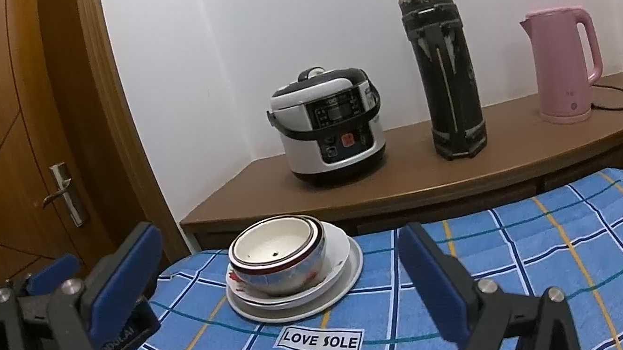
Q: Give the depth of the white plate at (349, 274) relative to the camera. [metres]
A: 0.336 metres.
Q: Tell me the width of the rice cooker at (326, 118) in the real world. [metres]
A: 0.209 metres.
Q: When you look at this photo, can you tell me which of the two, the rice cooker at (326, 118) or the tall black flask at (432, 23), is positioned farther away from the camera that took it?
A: The rice cooker.
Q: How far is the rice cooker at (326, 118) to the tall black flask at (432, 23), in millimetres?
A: 254 millimetres.
